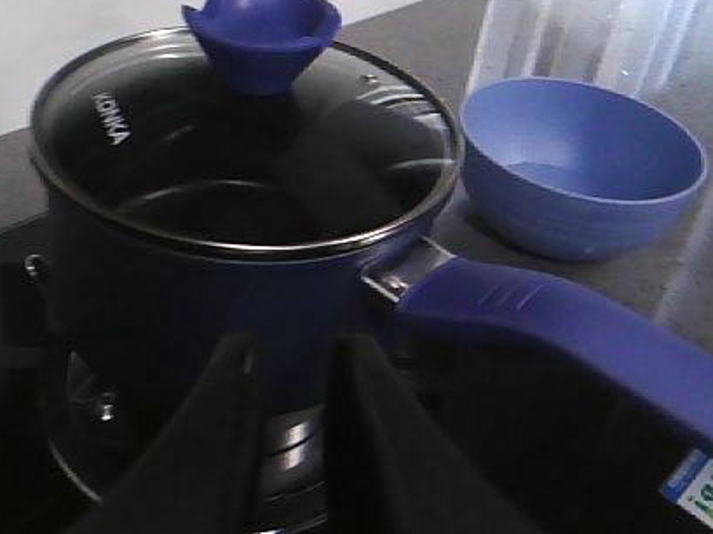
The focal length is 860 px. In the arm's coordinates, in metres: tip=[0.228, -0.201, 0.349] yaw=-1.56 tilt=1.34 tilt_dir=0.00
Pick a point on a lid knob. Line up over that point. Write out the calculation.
Lid knob: at (258, 30)
Spot straight below the gripper: below the image
Gap right in the image ~ -0.011 m
Gap up in the image ~ 0.216 m
Image right, in the arm's axes = (cos(yaw), sin(yaw)) = (cos(-1.56), sin(-1.56)) = (0.011, -1.000)
Image up, in the arm's axes = (-sin(yaw), cos(yaw)) = (1.000, 0.011)
Move = gap right * image right + gap up * image up = -0.011 * (0.011, -1.000) + 0.216 * (1.000, 0.011) = (0.216, 0.013) m
Target = tip + move = (0.228, -0.201) + (0.216, 0.013) = (0.444, -0.188) m
Distance to move = sqrt(0.216**2 + 0.013**2) = 0.216 m
Lined up before the move (within 0.02 m)? 0.216 >= 0.02, so no
